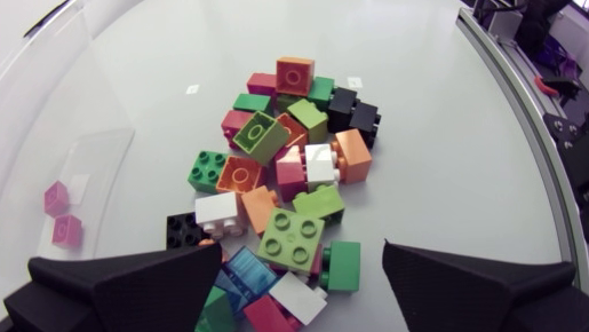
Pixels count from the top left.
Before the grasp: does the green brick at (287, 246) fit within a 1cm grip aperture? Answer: no
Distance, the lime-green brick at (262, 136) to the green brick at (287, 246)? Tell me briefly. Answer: Straight line: 8.0cm.
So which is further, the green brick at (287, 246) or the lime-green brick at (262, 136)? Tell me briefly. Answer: That would be the lime-green brick.
